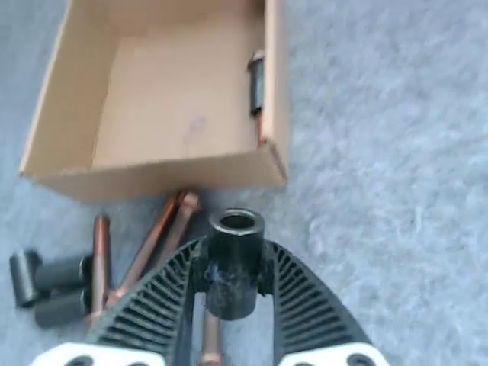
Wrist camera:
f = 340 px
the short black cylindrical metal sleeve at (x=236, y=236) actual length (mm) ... 38
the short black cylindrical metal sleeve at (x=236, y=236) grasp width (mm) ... 17
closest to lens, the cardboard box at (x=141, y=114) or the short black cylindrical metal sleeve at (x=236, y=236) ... short black cylindrical metal sleeve
